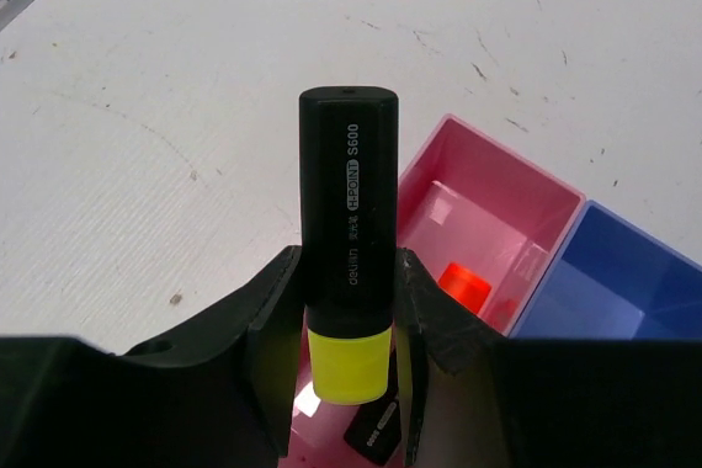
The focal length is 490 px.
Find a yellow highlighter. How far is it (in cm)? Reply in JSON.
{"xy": [347, 122], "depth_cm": 12.4}
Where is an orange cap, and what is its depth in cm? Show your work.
Location: (471, 291)
Opposite edges: (443, 272), (485, 301)
Size in pixels = sqrt((485 - 443)**2 + (301 - 272)**2) = 51 px
Real size ~ 2.6 cm
Depth = focal length * real size / size in pixels = 490 * 2.6 / 51 = 25.0 cm
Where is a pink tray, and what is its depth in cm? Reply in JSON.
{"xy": [479, 208], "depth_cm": 28.2}
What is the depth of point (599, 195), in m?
0.291
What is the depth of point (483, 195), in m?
0.269
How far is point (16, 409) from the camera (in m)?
0.036
